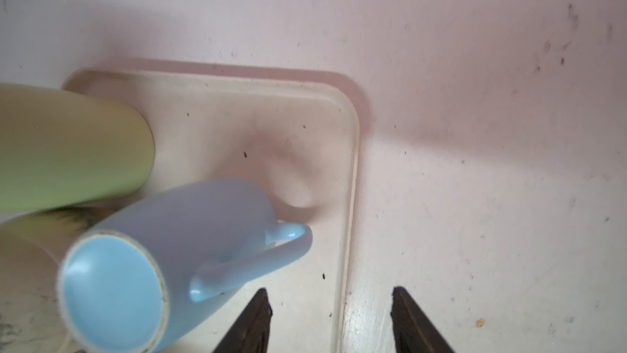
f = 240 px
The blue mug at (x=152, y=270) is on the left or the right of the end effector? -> Left
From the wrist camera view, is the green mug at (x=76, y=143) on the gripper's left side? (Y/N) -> Y
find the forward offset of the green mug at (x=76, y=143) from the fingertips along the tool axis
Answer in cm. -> 8 cm
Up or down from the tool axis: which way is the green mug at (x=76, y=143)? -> Up
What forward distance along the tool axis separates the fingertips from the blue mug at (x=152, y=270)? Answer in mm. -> 11 mm
